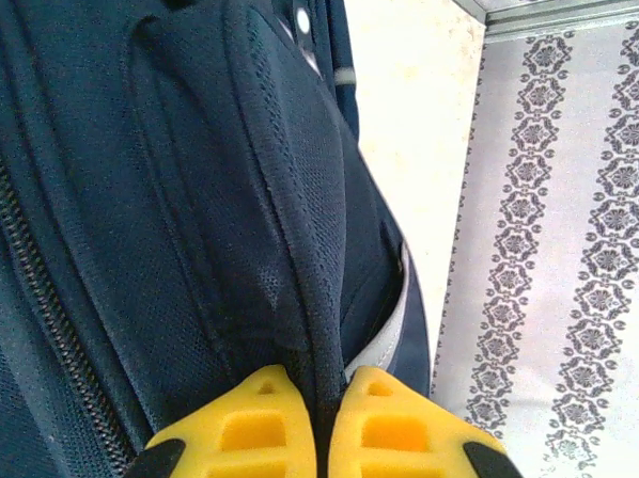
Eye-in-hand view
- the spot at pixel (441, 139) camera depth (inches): 23.8
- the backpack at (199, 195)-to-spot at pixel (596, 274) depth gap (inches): 20.3
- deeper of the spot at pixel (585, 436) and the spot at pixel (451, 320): spot at pixel (451, 320)
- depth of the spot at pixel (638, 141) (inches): 22.5
